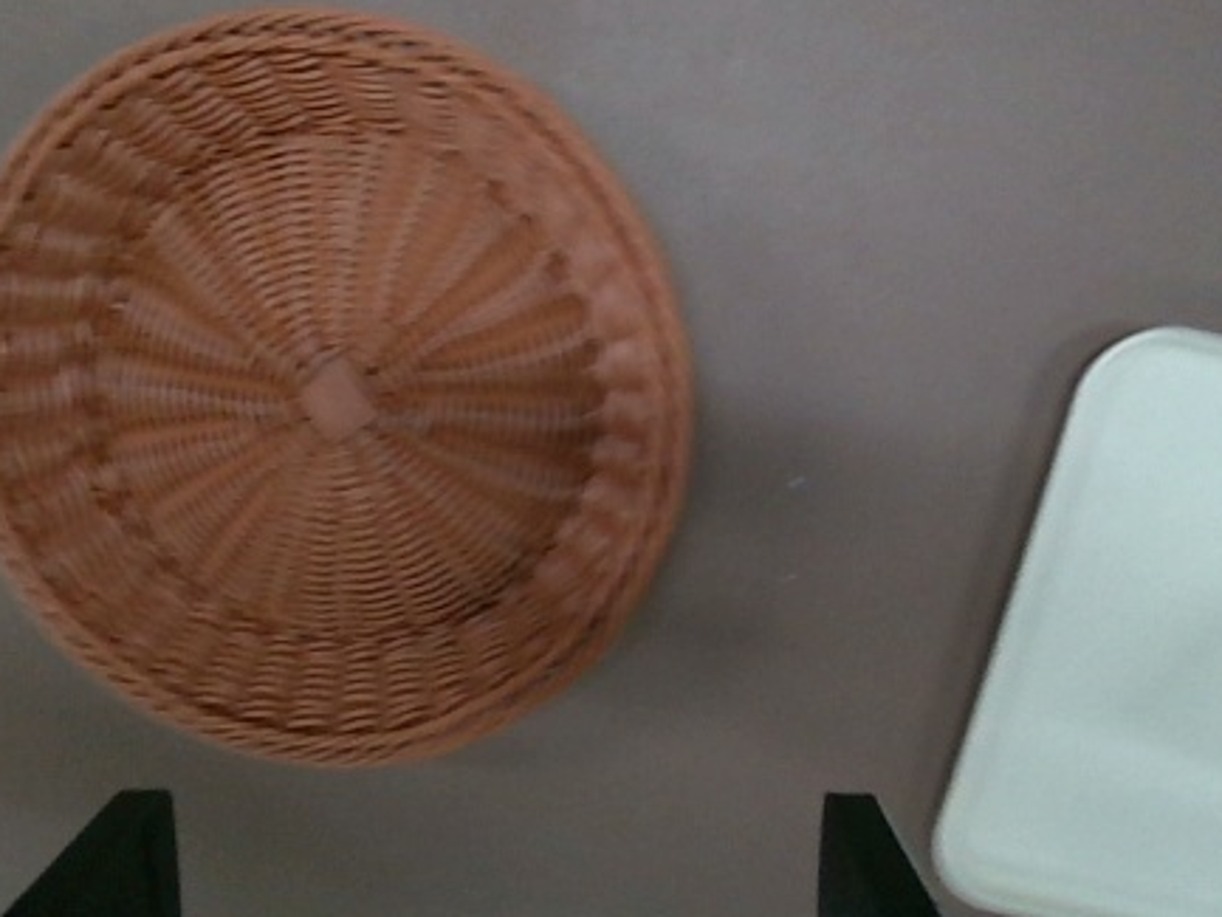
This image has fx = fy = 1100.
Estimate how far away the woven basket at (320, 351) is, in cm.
42.8
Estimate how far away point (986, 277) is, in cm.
44.5
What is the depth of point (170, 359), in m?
0.467
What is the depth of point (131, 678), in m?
0.449
